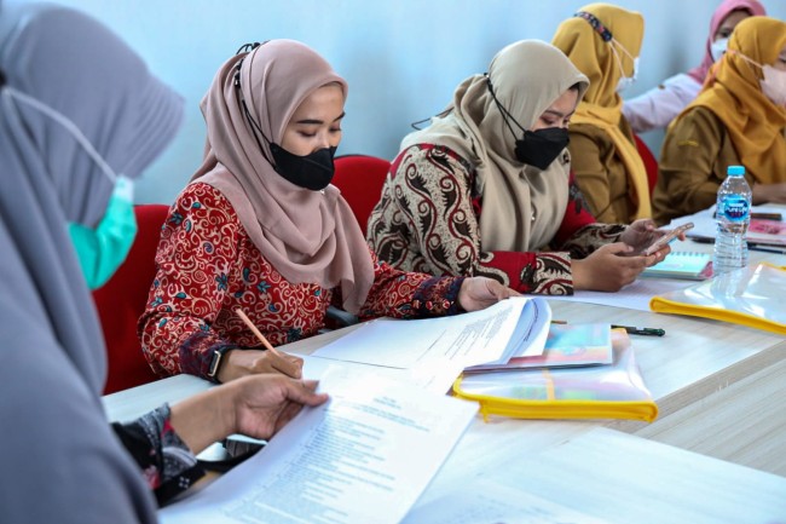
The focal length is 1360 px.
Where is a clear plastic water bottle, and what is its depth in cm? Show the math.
Position in the image: (732, 222)
Endpoints: (727, 271), (738, 166)
Size in the image = sqrt((738 - 727)**2 + (271 - 166)**2) = 106 px
Actual size ~ 19.3 cm
Depth = focal length * actual size / size in the image = 1360 * 19.3 / 106 = 247.6 cm
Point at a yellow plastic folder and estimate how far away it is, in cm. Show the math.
Position in the image: (565, 391)
Endpoints: (454, 393), (645, 386)
Size in the image = sqrt((645 - 454)**2 + (393 - 386)**2) = 191 px
Actual size ~ 23.8 cm
Depth = focal length * actual size / size in the image = 1360 * 23.8 / 191 = 169.5 cm
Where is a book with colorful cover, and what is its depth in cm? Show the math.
Position in the image: (562, 350)
Endpoints: (464, 373), (611, 338)
Size in the image = sqrt((611 - 464)**2 + (373 - 338)**2) = 151 px
Actual size ~ 20.4 cm
Depth = focal length * actual size / size in the image = 1360 * 20.4 / 151 = 183.7 cm
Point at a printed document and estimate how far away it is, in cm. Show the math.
Position in the image: (448, 338)
Endpoints: (312, 355), (547, 326)
Size in the image = sqrt((547 - 312)**2 + (355 - 326)**2) = 237 px
Actual size ~ 33.3 cm
Depth = focal length * actual size / size in the image = 1360 * 33.3 / 237 = 191.1 cm
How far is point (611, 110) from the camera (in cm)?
337.8
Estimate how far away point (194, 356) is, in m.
1.845
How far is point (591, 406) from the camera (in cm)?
165.8
